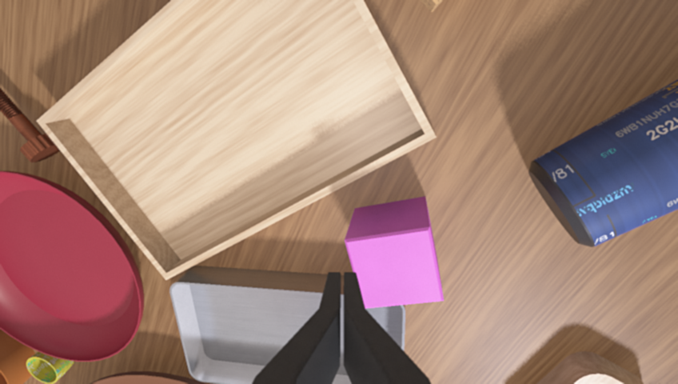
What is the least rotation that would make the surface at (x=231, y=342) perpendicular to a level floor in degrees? Approximately 90°
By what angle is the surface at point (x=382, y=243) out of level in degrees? Approximately 0°
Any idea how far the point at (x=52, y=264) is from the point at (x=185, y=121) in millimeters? Approximately 192 mm
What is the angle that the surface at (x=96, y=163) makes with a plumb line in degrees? Approximately 0°
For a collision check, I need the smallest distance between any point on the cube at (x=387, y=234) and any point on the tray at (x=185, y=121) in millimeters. Approximately 22 mm
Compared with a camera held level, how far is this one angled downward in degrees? Approximately 67°
